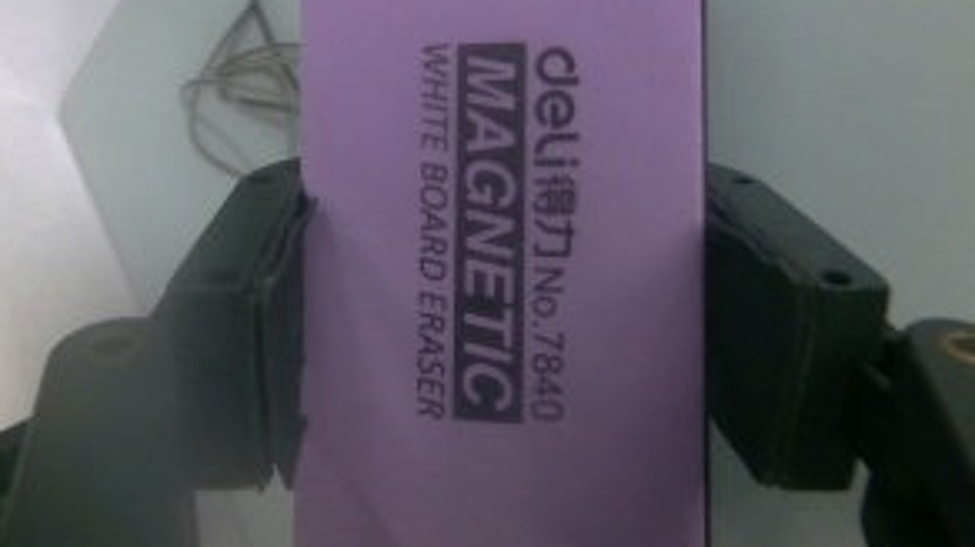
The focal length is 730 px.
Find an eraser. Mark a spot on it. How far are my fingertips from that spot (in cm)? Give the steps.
Where the fingertips would meet: pixel (483, 211), depth ≈ 11.2 cm
Eraser: pixel (502, 448), depth ≈ 8.2 cm
Ahead = object depth - fingertip depth = 8.2 - 11.2 = -3.0 cm
Right of the fingertips ≈ 0.0 cm
Down from the fingertips ≈ 2.5 cm
Straight-line distance = √(ahead² + right² + down²) = √((-3.0)² + 0.0² + 2.5²) = 3.9 cm
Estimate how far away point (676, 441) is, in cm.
7.8
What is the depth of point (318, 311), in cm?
8.8
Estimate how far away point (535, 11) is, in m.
0.08
